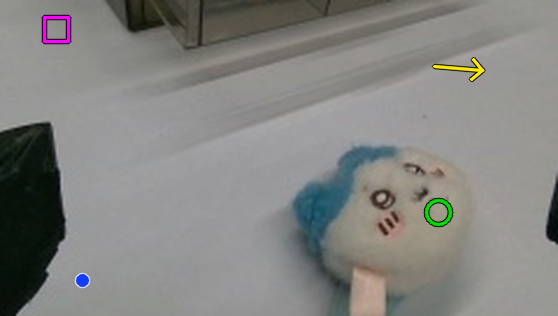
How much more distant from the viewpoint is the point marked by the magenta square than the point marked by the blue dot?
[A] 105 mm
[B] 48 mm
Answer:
[A]
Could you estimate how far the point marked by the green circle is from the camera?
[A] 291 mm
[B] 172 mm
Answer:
[B]
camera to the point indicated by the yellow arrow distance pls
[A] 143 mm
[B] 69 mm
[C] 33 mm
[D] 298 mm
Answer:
[D]
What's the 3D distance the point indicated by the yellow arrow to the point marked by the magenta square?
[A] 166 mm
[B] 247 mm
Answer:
[B]
